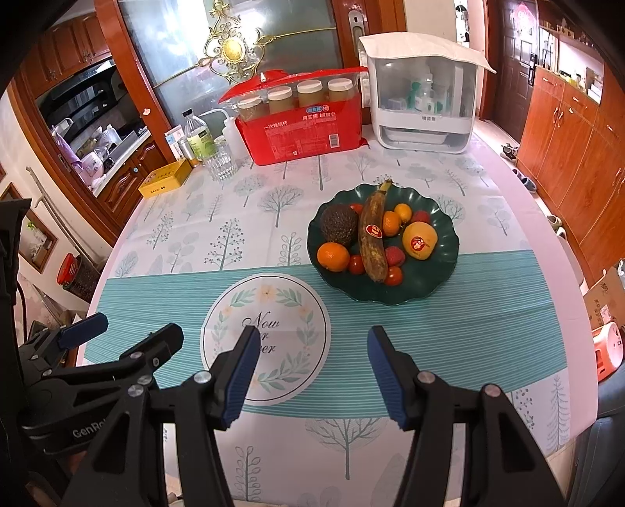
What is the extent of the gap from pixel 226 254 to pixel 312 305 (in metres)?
0.200

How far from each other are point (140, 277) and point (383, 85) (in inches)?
27.24

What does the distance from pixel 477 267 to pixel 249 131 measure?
1.772ft

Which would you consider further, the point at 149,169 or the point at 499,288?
the point at 149,169

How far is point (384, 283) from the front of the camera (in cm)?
32.6

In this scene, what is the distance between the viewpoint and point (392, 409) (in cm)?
7.4

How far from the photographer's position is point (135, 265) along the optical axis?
0.471 metres

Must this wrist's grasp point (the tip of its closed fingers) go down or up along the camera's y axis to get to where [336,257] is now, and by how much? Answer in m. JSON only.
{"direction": "up", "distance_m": 0.052}

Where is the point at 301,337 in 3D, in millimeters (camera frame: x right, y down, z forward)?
(-17, 95, 317)

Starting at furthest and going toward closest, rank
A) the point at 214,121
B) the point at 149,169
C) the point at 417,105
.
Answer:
the point at 149,169
the point at 214,121
the point at 417,105

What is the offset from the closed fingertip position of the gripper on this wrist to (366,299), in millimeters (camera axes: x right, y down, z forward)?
(68, 4, 175)

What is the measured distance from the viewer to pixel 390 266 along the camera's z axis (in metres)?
0.323

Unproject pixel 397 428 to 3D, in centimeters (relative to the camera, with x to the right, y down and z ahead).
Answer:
(10.2, 19.4, 22.9)

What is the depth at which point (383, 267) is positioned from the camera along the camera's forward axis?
0.304 metres

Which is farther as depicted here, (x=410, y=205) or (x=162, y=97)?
(x=162, y=97)

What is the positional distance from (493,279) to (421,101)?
40.9 cm

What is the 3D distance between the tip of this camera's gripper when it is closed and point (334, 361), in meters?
0.186

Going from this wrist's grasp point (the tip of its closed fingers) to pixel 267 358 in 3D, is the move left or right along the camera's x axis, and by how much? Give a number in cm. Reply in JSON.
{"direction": "left", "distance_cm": 6.5}

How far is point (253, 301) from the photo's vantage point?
36.2cm

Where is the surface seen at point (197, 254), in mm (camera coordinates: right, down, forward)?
(-235, -28, 442)

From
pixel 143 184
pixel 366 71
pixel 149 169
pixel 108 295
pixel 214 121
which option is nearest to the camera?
pixel 366 71

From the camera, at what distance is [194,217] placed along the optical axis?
0.514 meters

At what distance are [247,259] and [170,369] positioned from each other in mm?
236

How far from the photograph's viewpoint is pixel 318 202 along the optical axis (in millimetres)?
458

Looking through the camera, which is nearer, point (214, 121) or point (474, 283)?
point (474, 283)

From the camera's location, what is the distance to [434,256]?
1.078ft

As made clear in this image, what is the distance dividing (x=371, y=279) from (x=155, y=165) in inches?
76.89
